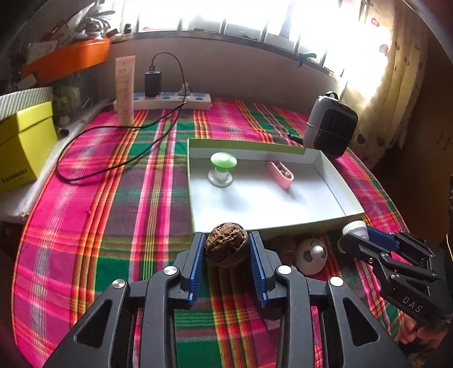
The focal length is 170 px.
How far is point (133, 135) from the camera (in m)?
0.276
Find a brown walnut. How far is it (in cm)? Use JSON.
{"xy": [226, 248], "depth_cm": 10.4}
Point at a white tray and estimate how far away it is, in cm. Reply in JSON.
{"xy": [269, 208], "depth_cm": 21.6}
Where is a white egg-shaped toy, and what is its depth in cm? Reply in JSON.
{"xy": [311, 256], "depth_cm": 15.7}
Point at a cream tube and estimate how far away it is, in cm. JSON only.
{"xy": [125, 91], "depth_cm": 24.5}
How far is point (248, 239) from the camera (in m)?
0.114
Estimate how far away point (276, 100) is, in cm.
56.9
